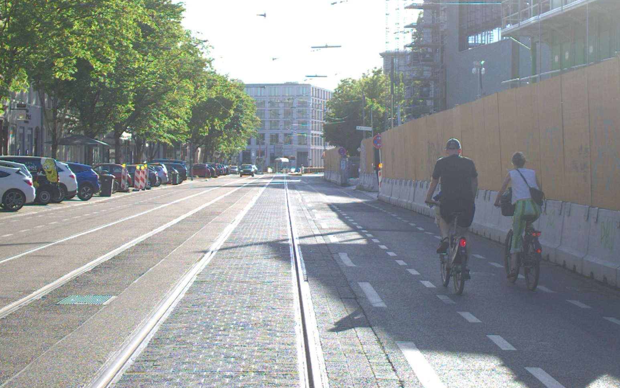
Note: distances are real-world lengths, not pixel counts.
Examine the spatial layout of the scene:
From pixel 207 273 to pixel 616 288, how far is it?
5500mm

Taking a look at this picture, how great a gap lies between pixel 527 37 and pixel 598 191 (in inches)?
1275

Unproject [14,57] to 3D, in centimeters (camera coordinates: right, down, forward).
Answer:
(-969, -444, 4501)

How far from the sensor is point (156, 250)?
23021 millimetres

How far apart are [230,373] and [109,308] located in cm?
463

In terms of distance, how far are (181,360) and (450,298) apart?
6.08 metres

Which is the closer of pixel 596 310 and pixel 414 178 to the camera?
pixel 596 310

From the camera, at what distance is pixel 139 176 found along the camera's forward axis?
7467 cm

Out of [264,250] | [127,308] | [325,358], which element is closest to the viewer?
[325,358]

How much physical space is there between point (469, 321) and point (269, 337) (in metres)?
2.41

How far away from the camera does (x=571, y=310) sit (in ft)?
50.0

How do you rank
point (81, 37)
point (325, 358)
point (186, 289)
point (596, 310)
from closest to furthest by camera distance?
point (325, 358) < point (596, 310) < point (186, 289) < point (81, 37)

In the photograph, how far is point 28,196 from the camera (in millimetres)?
45097

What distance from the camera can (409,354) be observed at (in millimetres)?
11071

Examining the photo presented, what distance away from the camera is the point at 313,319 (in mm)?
13630

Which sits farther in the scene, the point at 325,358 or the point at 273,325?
the point at 273,325

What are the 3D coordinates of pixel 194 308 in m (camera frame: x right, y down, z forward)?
(-1.21, 1.19, 14.42)

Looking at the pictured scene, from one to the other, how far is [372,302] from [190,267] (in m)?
4.84

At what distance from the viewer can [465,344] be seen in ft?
38.7

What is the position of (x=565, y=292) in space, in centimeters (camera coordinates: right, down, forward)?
(328, 125, 1770)

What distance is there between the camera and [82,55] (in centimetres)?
5100

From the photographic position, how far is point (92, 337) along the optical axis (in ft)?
38.5
